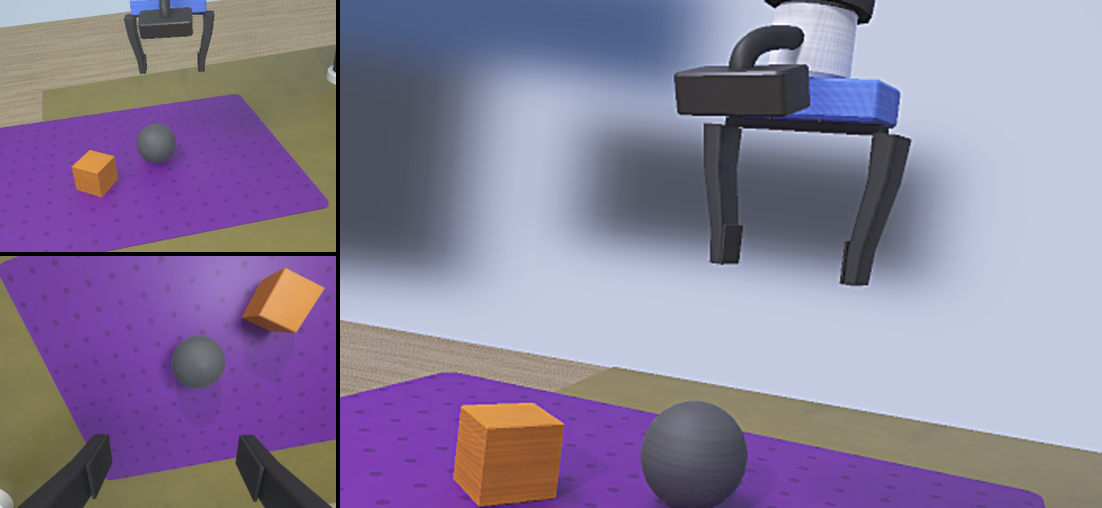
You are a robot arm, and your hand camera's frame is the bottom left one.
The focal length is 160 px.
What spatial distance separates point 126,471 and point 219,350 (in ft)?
0.93

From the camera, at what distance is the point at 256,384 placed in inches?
9.81

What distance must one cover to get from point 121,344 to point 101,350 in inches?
1.28

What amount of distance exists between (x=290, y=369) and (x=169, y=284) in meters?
0.21

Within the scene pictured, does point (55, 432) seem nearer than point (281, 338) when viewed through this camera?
No

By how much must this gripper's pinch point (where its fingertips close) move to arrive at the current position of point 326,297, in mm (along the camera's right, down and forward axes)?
(200, -152, 103)

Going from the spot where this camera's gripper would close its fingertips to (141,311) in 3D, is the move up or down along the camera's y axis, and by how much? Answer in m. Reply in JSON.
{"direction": "up", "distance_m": 0.140}

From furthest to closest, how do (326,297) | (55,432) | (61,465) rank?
1. (61,465)
2. (55,432)
3. (326,297)

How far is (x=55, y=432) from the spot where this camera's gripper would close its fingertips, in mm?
280

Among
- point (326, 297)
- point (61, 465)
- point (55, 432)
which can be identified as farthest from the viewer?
point (61, 465)

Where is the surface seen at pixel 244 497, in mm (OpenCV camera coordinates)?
(155, 234, 329)

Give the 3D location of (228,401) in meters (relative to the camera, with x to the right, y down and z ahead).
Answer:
(0.096, 0.032, 0.260)

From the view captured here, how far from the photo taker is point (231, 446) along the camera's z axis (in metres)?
0.29

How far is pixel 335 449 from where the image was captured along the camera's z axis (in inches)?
11.24

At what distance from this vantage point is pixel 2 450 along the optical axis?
0.31 meters

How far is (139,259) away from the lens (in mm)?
202

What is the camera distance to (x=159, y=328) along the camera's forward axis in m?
0.23

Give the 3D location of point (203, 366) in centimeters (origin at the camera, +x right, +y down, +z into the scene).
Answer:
(3.8, -1.7, 17.5)

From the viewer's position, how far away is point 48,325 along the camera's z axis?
0.23 meters

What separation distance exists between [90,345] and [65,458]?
228 mm

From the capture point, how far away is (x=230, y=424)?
0.27 metres

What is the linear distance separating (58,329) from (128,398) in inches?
5.53

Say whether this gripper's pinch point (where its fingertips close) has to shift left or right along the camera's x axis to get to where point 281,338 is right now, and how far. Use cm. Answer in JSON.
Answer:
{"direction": "right", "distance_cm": 15.5}

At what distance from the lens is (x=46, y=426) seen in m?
0.29

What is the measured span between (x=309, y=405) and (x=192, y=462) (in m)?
0.22

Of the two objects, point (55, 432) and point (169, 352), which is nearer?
point (169, 352)
